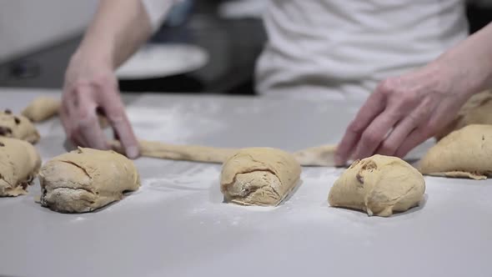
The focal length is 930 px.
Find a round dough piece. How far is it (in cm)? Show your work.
Location: (86, 180)
Opposite edges: (41, 188), (137, 172)
Apparent span = sqrt((137 - 41)^2 + (188 - 172)^2) = 97 px
True span: about 10.3 cm
Depth = focal length * true span / apparent span = 930 * 10.3 / 97 = 98.8 cm
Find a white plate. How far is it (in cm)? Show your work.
Location: (163, 61)
Opposite edges: (116, 71), (208, 53)
Apparent span = sqrt((208 - 116)^2 + (71 - 53)^2) = 94 px
True span: about 16.3 cm
Depth = focal length * true span / apparent span = 930 * 16.3 / 94 = 161.3 cm
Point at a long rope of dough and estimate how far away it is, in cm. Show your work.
Location: (179, 152)
Opposite edges: (22, 112), (332, 164)
Apparent span = sqrt((332 - 22)^2 + (164 - 112)^2) = 314 px
True span: about 37.6 cm
Depth = focal length * true span / apparent span = 930 * 37.6 / 314 = 111.4 cm
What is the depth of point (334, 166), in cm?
106.6
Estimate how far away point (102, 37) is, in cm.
120.3
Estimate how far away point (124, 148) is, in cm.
112.4
